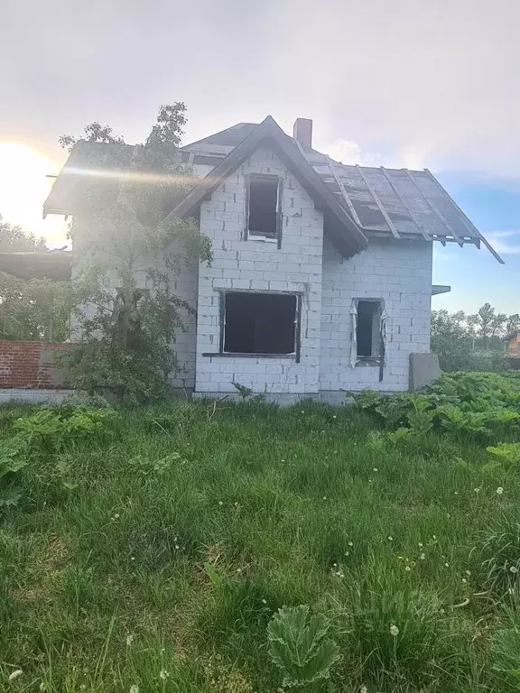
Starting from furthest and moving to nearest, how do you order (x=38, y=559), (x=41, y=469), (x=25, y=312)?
(x=25, y=312) → (x=41, y=469) → (x=38, y=559)

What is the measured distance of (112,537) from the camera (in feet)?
13.1

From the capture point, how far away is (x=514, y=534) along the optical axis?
359 cm

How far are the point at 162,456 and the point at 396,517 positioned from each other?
110 inches

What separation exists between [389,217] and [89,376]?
27.6 ft

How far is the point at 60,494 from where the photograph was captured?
4.82 metres

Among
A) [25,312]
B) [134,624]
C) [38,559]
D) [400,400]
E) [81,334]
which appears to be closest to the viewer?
[134,624]

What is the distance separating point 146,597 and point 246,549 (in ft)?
2.69

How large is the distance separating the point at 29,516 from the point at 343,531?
2753mm

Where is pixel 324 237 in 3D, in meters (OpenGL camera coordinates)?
(1.60, 2.70, -12.52)

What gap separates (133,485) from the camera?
4.87m

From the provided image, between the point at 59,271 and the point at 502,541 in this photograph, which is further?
the point at 59,271

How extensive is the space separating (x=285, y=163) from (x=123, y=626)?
9985 mm

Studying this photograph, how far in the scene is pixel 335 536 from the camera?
3873 millimetres

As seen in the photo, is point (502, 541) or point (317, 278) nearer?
point (502, 541)

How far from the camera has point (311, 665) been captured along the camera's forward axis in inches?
92.9

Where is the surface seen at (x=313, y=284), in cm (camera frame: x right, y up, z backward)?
(121, 139, -1134)

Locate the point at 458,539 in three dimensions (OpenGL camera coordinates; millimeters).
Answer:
(1544, -1502, -3924)

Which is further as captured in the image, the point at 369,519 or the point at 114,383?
the point at 114,383

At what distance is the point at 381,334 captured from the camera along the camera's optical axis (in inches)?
509

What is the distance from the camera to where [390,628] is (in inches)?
103

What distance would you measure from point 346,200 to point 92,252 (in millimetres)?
6847

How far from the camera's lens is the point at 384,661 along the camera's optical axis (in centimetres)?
260
